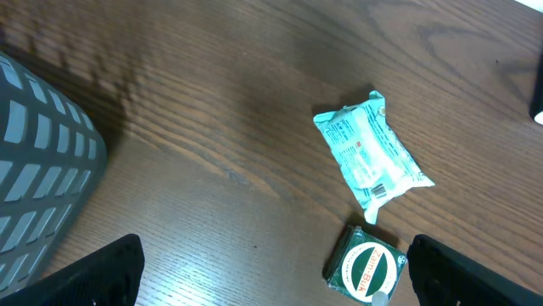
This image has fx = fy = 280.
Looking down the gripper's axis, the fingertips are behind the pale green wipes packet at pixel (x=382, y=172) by 17 cm.
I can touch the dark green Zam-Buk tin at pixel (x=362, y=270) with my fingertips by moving 9 cm to the right, 15 cm down and 12 cm forward.
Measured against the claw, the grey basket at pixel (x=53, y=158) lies left.
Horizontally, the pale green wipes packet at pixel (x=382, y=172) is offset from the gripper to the right.
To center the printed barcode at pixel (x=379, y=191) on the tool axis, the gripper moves 10 cm to the right and 8 cm down.
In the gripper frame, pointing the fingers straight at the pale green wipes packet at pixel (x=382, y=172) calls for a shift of 11 cm to the right and 6 cm down.
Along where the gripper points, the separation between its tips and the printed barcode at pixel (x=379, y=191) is 16 cm.
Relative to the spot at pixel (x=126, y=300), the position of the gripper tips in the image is higher.
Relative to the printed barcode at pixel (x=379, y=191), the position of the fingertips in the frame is lower.
